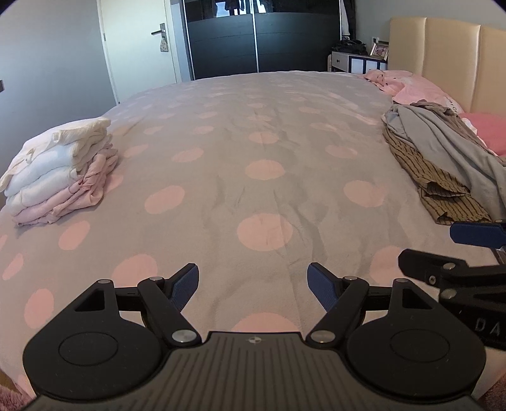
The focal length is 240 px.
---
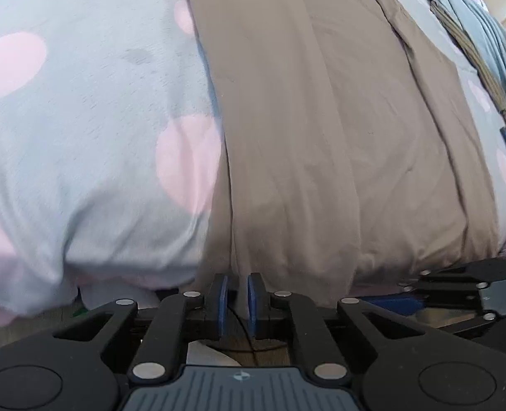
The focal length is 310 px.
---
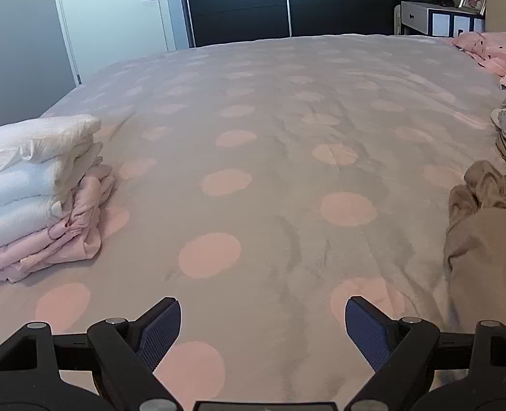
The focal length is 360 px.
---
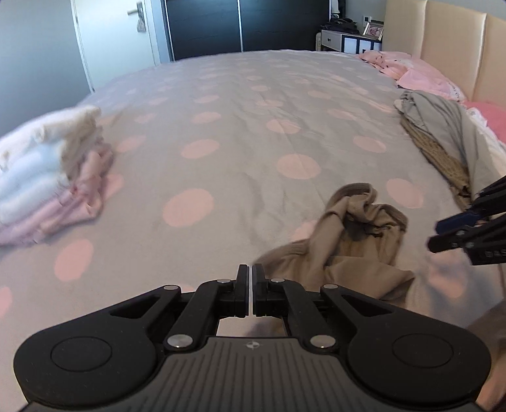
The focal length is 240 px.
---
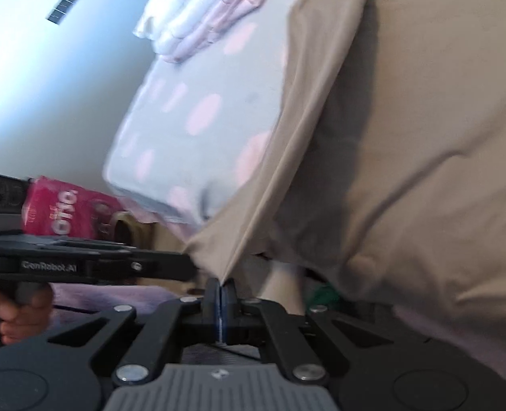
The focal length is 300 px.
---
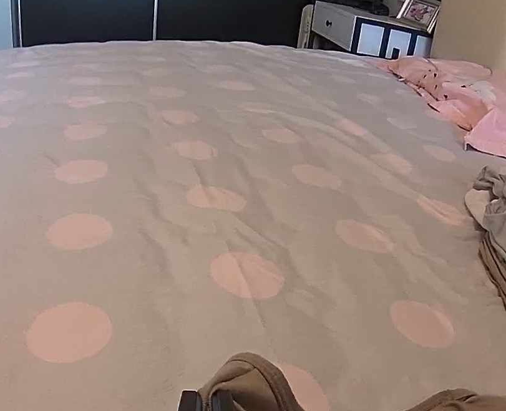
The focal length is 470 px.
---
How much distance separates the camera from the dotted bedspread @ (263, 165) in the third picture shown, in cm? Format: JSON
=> {"result_cm": 56}
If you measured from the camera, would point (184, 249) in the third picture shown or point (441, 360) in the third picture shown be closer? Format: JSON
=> {"result": "point (441, 360) in the third picture shown"}
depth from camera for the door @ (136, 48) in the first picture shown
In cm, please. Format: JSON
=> {"result_cm": 189}
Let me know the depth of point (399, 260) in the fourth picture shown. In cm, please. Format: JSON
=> {"result_cm": 25}
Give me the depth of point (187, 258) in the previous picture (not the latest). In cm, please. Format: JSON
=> {"result_cm": 20}
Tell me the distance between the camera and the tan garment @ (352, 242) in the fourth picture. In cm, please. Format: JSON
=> {"result_cm": 23}
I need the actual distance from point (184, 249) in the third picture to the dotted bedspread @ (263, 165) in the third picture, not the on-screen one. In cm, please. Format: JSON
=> {"result_cm": 20}
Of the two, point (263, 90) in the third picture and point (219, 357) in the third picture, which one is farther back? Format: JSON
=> {"result": "point (263, 90) in the third picture"}
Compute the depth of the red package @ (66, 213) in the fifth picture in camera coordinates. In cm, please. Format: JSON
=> {"result_cm": 119}
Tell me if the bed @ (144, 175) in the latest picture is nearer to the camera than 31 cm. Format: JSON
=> {"result": false}
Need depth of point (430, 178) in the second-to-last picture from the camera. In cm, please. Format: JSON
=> {"result_cm": 16}
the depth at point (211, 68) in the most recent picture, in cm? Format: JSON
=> {"result_cm": 115}
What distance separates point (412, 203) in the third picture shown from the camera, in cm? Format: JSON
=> {"result_cm": 44}
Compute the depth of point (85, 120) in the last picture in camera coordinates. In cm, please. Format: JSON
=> {"result_cm": 76}
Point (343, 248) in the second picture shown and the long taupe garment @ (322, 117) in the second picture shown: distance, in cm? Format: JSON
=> {"result_cm": 11}
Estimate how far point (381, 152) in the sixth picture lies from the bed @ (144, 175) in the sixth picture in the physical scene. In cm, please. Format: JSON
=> {"result_cm": 42}
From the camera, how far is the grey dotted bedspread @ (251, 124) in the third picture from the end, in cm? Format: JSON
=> {"result_cm": 50}
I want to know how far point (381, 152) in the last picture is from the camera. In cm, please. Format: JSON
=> {"result_cm": 80}
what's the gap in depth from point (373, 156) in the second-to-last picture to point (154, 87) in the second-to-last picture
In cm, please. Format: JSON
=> {"result_cm": 52}
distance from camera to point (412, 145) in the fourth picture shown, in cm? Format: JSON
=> {"result_cm": 44}
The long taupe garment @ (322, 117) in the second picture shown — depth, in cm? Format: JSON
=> {"result_cm": 24}
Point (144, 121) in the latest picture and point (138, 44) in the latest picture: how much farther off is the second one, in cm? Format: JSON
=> {"result_cm": 58}
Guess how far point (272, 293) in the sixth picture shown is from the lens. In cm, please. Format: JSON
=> {"result_cm": 44}
